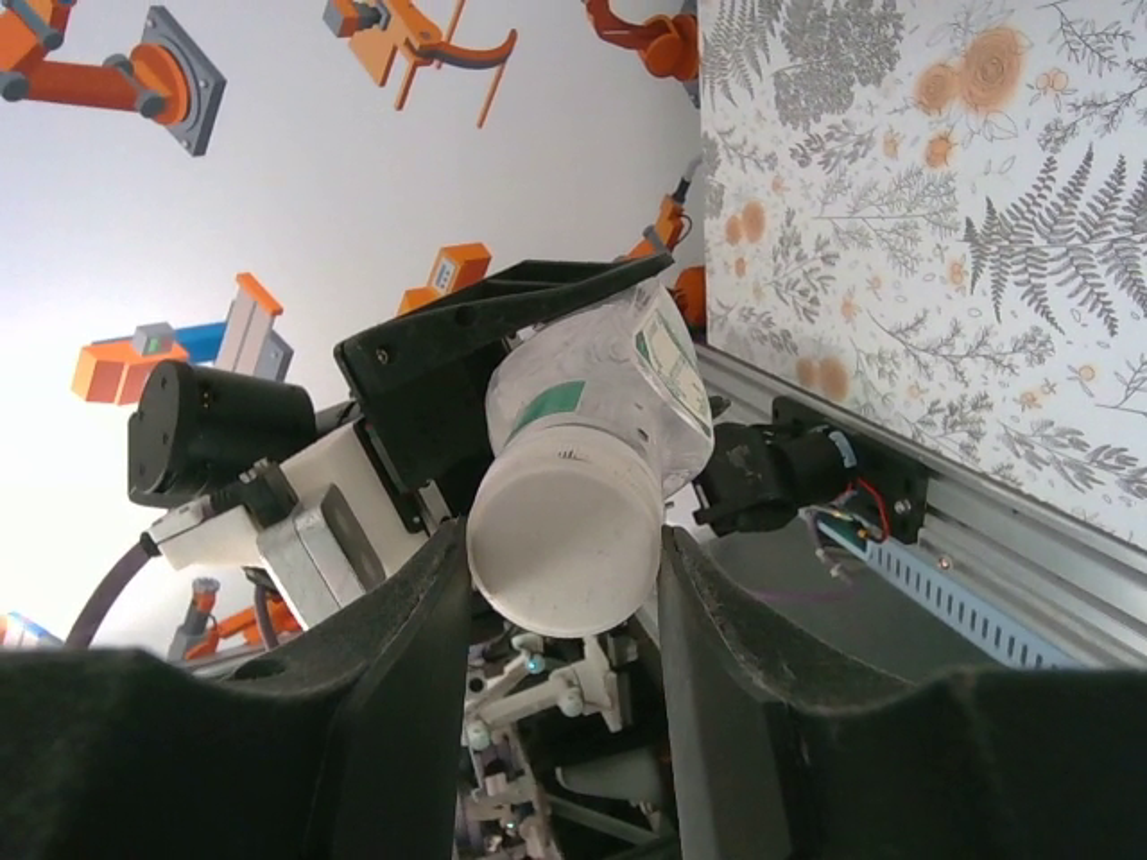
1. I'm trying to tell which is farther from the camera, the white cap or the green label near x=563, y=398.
The green label, it's more distant.
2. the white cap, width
About 0.037 metres across.
